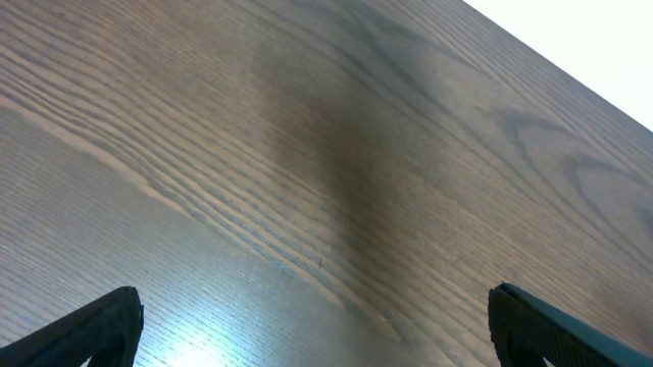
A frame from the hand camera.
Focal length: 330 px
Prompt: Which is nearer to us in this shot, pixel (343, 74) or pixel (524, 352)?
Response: Pixel (524, 352) is the nearer one.

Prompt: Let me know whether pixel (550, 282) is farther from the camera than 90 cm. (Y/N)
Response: N

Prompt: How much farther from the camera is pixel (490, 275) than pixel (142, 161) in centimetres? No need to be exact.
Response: Around 5 cm, I think.

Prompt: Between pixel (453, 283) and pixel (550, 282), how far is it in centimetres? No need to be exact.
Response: Somewhere around 11 cm.

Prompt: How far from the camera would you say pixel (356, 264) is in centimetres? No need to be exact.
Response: Roughly 31 cm from the viewpoint.

